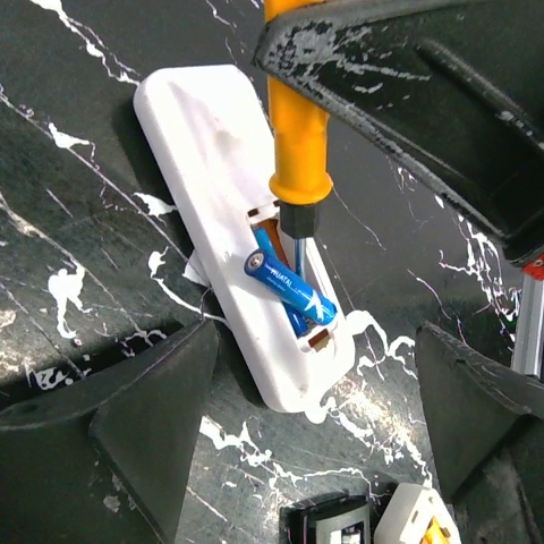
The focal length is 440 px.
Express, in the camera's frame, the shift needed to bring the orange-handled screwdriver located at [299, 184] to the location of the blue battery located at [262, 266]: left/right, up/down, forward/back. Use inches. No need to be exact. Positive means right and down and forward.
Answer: -1, 1, 1
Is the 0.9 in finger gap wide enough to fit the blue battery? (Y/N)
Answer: Y
